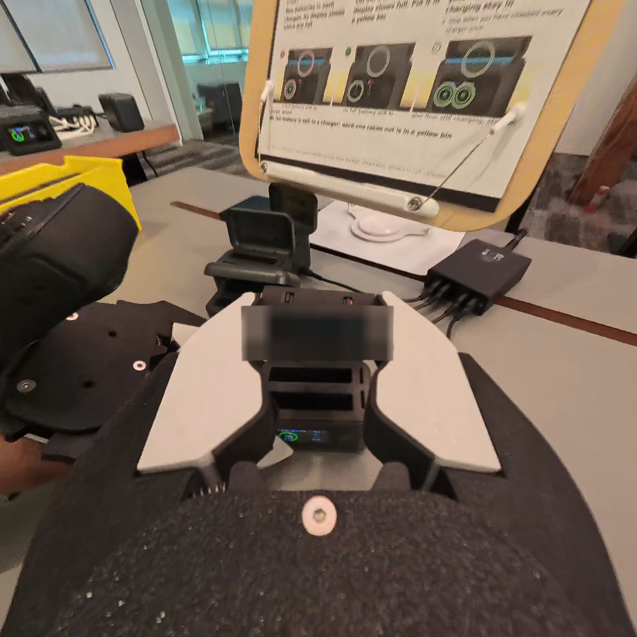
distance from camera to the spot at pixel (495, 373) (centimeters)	24.7
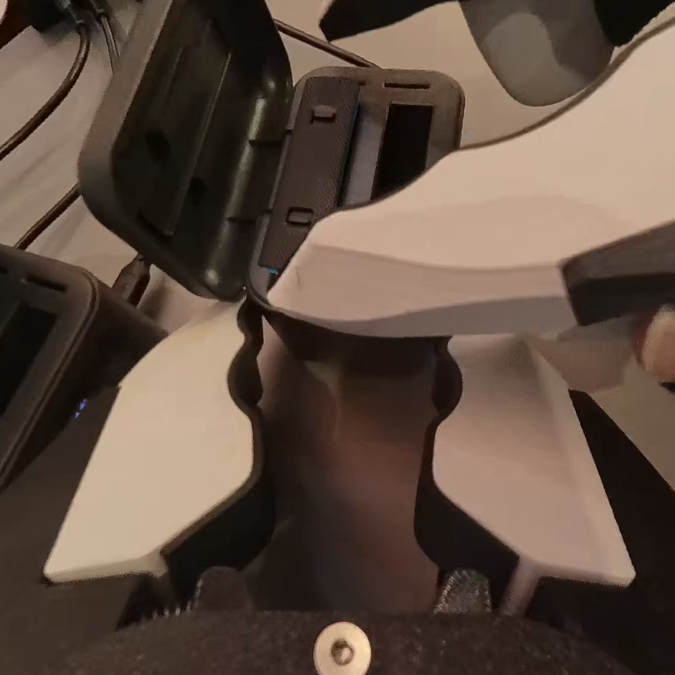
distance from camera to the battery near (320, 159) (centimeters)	11.4
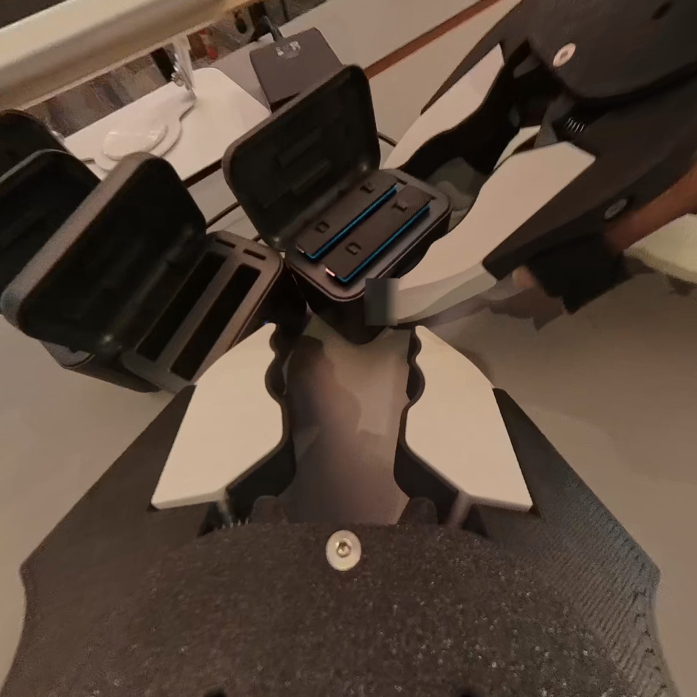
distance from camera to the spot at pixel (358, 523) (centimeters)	13.4
